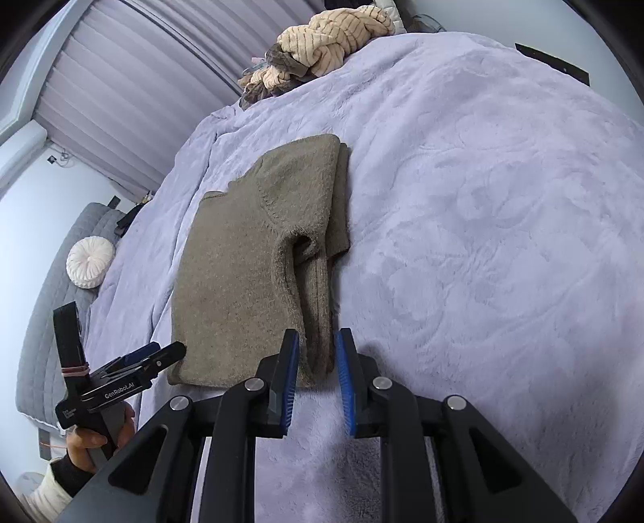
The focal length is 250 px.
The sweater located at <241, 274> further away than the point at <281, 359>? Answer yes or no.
yes
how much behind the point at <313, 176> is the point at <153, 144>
approx. 1289 millimeters
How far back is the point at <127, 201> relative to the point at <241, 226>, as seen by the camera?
approx. 1609 millimeters
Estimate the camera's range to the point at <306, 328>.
approx. 149 millimeters
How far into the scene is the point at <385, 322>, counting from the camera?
approx. 132 millimeters
